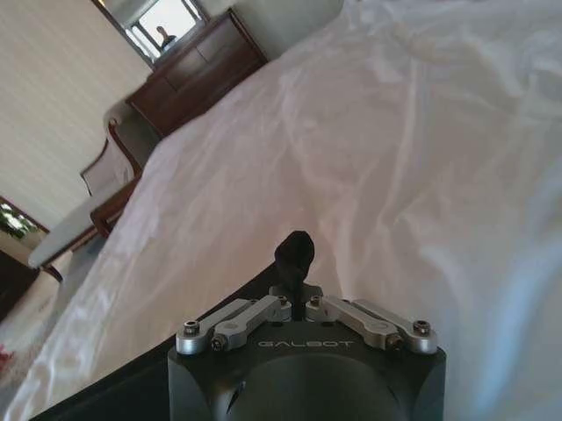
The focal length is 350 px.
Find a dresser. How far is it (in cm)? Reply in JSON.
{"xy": [205, 66], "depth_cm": 273.5}
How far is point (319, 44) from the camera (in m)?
1.088
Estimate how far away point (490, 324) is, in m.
0.225
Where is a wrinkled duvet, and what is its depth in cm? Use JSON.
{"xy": [399, 138], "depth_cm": 45.0}
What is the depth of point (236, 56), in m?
2.709
